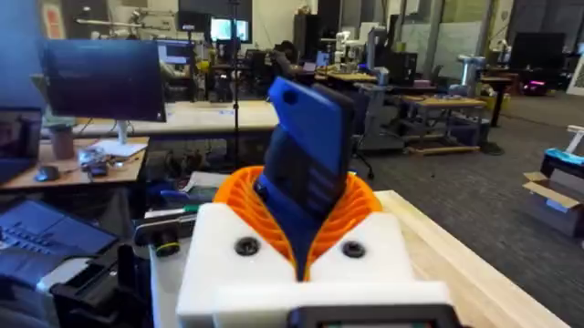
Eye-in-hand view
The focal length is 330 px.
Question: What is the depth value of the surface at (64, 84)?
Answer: 5.4 ft

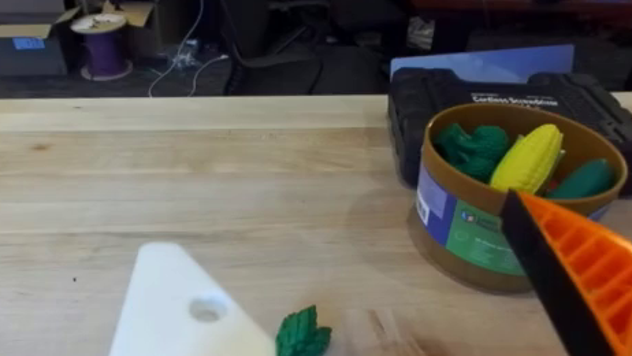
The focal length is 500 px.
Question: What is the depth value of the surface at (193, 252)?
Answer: 1.4 ft

